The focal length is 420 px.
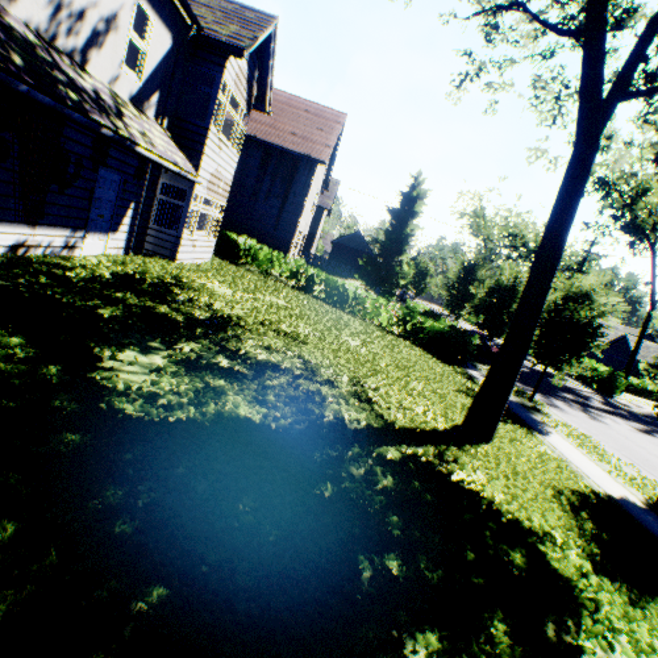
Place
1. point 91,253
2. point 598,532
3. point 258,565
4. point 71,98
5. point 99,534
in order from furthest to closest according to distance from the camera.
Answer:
1. point 91,253
2. point 598,532
3. point 71,98
4. point 258,565
5. point 99,534

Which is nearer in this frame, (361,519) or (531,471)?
(361,519)

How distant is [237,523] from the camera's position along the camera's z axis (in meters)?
3.62

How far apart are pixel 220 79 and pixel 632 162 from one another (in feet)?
127

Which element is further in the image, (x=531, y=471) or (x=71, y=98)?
(x=531, y=471)

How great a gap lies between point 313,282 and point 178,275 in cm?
1175

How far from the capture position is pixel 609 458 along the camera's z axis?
14391 millimetres

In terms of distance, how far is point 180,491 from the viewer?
3.63m

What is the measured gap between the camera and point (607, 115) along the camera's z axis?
9.80 meters

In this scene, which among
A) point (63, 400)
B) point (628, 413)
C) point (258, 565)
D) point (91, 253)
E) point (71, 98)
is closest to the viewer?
point (258, 565)

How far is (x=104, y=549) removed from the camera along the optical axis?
283 centimetres

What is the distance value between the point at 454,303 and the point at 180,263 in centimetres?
2407

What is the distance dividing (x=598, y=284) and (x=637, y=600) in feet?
49.2

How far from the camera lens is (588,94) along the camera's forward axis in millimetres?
9466

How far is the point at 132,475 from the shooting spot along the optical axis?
11.6 feet

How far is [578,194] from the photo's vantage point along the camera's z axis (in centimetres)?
979

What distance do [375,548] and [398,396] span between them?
6.99 metres

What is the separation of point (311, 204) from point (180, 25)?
18928 mm

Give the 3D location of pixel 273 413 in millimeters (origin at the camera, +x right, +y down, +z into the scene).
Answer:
(-826, 1250, 6113)

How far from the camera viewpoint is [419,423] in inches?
354

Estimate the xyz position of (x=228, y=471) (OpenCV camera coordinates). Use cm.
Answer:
(-103, 146, 423)

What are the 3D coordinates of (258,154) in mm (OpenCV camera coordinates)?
(-4286, -10501, 25799)

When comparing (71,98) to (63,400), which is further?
(71,98)
